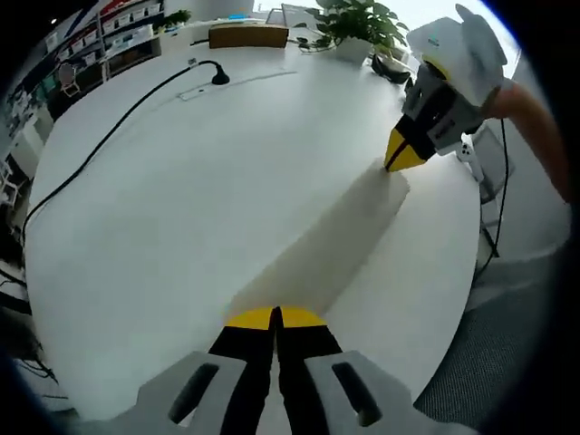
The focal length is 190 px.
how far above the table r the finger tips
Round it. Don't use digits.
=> Three centimetres
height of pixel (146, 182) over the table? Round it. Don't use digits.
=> Zero centimetres
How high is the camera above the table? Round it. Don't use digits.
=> Sixteen centimetres
